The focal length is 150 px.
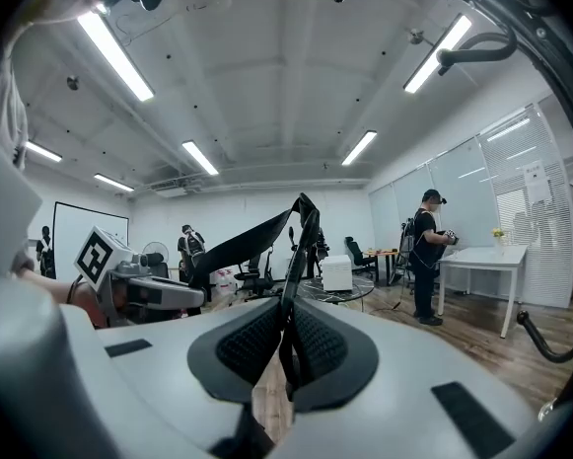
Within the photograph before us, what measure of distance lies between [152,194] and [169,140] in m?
2.533

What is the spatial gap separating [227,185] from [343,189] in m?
3.594

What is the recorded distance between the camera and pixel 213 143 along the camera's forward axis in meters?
3.191

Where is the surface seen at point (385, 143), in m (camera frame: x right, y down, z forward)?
(2.613, -2.276, 3.180)

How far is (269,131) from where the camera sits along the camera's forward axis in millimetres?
3169

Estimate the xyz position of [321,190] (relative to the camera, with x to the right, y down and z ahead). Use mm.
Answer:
(1082, -1240, 4508)

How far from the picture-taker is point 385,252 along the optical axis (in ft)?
9.483

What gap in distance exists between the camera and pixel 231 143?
3.357m

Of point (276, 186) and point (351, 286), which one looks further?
point (276, 186)

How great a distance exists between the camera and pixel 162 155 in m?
2.692

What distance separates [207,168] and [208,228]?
193.5 cm

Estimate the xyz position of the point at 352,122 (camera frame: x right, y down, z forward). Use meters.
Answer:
(1.557, -2.520, 2.890)

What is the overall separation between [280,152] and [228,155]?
4.915 feet

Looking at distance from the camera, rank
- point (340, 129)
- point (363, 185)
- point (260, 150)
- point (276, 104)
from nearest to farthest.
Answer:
1. point (276, 104)
2. point (340, 129)
3. point (260, 150)
4. point (363, 185)

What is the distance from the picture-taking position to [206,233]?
161.72 inches

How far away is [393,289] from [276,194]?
387.5 centimetres

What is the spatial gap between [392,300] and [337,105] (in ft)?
13.000

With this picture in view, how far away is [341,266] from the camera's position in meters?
1.258

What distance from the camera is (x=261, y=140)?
344.6 centimetres

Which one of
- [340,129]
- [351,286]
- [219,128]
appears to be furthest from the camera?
[340,129]

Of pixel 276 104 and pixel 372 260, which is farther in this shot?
pixel 372 260

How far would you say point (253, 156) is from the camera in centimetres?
406.8

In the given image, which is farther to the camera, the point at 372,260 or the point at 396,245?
the point at 372,260
